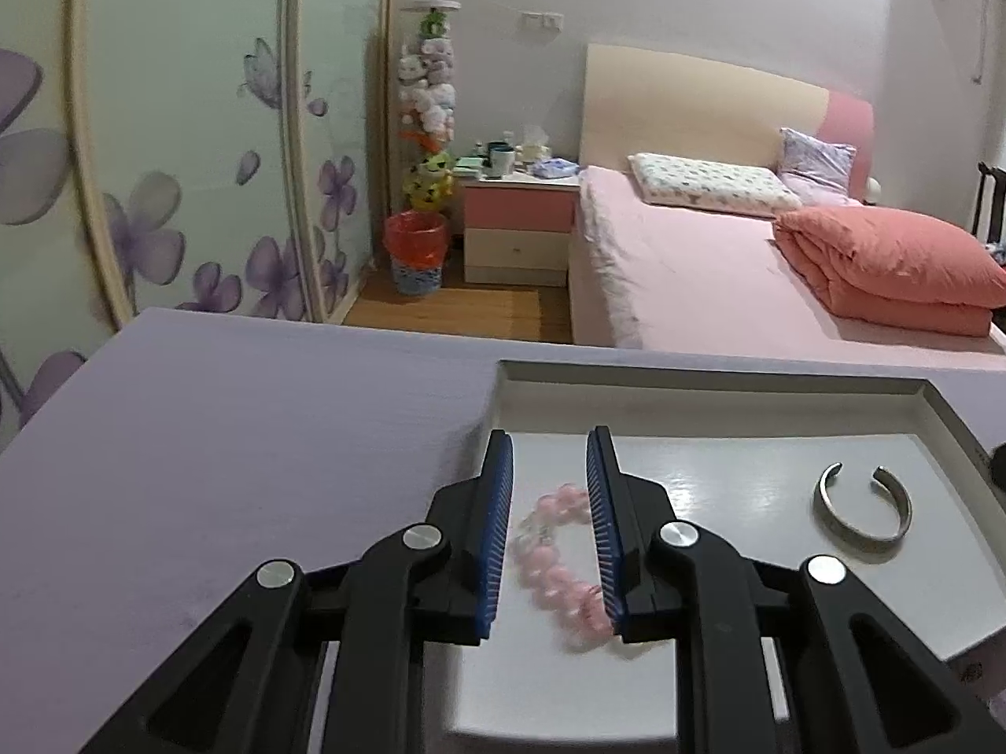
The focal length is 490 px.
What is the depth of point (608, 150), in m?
1.99
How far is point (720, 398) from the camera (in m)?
0.29
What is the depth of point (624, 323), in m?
1.03
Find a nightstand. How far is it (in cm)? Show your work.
Pixel: (517, 217)
Edge pixels: (518, 285), (522, 173)
Size in pixels = sqrt((522 - 518)**2 + (285 - 173)**2) = 112 px
Real size ~ 46.1 cm
Distance = focal length * real size / size in pixels = 490 * 46.1 / 112 = 201.7 cm
